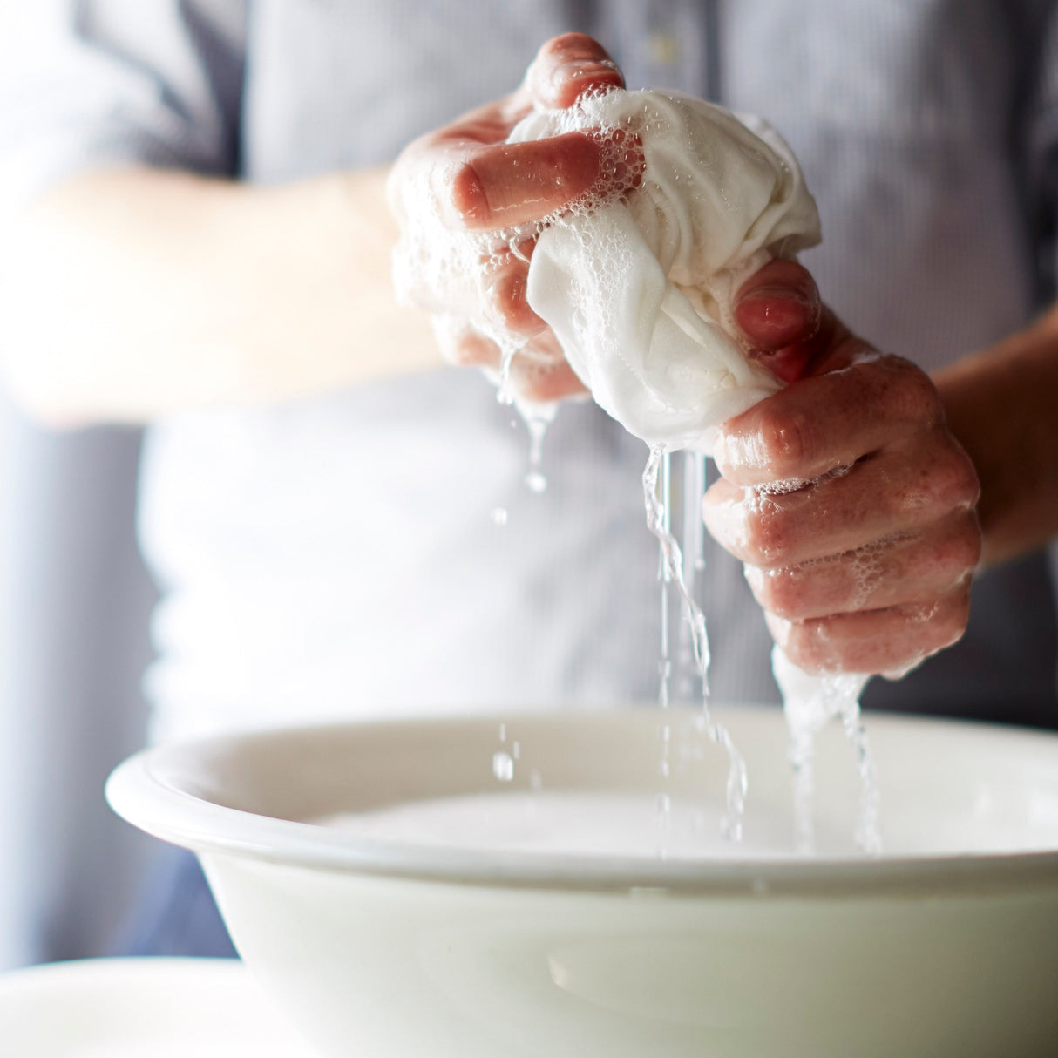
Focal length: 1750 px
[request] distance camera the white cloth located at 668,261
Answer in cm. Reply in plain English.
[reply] Looking through the camera, the white cloth located at 668,261 is about 53.7 centimetres away.
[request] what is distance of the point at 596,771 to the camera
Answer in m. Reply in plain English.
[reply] Measured from the camera, the point at 596,771 is 0.692 metres away.
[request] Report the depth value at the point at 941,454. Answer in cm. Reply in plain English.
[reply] The range from the camera to the point at 941,454 is 57.1 centimetres.
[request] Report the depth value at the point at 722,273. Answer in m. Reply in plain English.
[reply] The camera sees the point at 722,273 at a depth of 0.558 metres.
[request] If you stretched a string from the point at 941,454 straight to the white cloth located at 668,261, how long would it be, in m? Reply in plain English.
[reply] As the crow flies, the point at 941,454 to the white cloth located at 668,261 is 0.113 metres.
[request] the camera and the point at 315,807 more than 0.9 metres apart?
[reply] no
